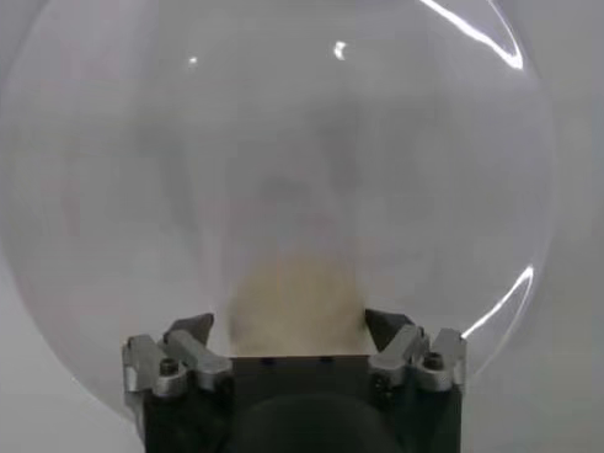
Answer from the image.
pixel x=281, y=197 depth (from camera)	9.7 inches
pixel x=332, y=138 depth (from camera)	9.9 inches
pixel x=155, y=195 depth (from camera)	9.4 inches
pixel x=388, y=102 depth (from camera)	10.0 inches
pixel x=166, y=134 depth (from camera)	9.4 inches
